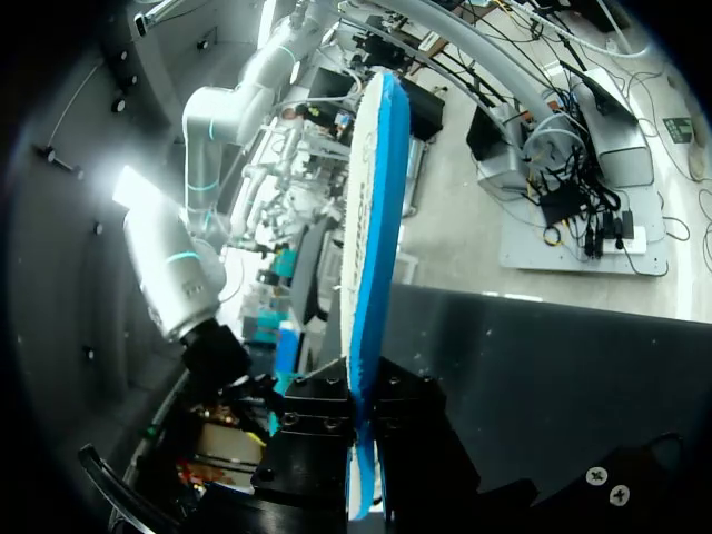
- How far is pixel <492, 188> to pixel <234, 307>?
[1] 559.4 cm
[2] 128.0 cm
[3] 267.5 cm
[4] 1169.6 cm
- 1
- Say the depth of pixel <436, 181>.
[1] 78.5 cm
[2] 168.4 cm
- 2
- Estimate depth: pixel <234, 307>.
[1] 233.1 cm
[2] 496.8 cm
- 2
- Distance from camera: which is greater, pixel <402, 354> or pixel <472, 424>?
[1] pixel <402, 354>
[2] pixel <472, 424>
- 1
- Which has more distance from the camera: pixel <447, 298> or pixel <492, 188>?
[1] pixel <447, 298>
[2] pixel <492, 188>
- 2
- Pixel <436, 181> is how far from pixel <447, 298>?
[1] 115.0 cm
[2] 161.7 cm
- 2
